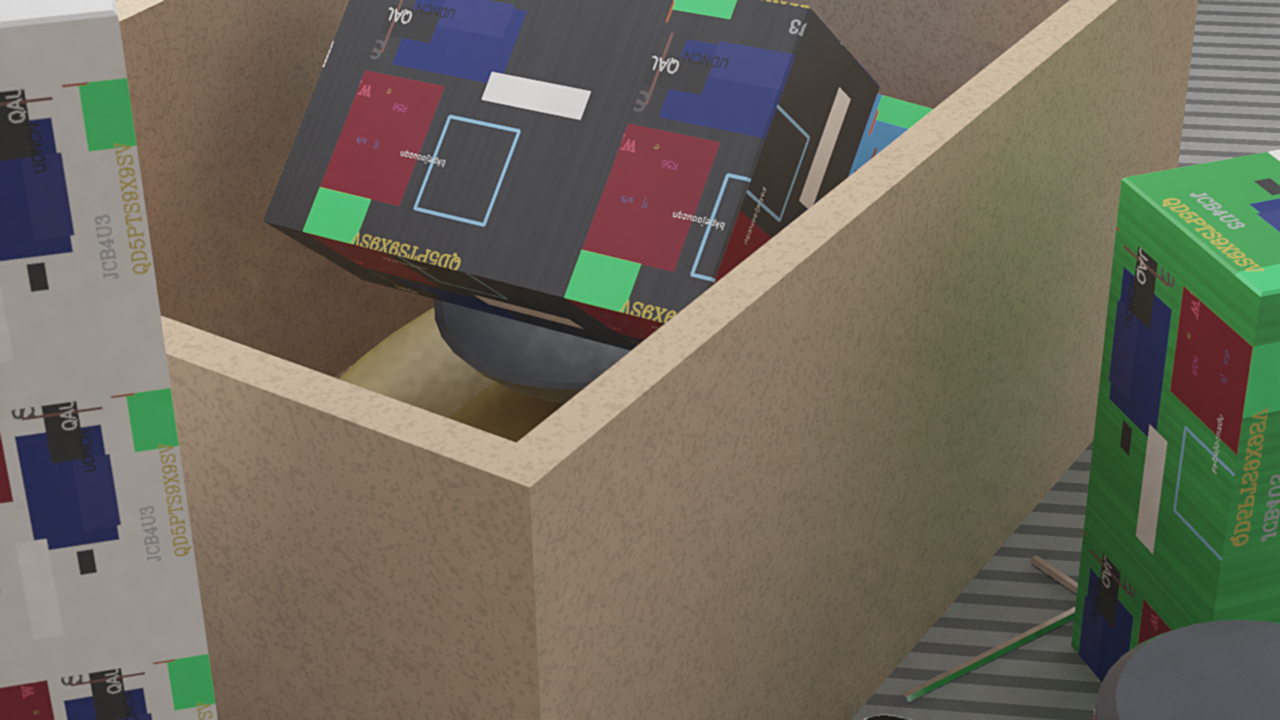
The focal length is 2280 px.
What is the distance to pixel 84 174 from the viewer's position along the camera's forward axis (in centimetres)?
39.5

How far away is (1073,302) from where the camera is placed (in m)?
0.731

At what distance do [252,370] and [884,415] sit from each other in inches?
7.49

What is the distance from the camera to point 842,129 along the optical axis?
66.4 centimetres

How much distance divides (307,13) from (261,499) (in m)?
0.278

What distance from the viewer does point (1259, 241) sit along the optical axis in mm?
577

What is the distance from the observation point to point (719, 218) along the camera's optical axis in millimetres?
624

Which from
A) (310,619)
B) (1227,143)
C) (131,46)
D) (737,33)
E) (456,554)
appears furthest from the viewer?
(1227,143)

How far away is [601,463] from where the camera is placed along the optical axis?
49.3 cm

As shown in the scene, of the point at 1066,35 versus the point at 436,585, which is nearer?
the point at 436,585

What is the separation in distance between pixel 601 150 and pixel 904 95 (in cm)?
20.5

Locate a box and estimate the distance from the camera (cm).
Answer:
(568, 151), 65.3 cm

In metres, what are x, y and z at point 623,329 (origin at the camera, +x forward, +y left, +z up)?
(0.657, 0.005, 0.009)

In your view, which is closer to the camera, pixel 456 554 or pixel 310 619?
pixel 456 554

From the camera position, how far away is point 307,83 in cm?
76.7

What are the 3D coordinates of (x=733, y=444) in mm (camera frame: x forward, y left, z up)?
(546, -22, -20)

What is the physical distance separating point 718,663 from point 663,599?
0.146ft

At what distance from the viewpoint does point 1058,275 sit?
71.1 centimetres
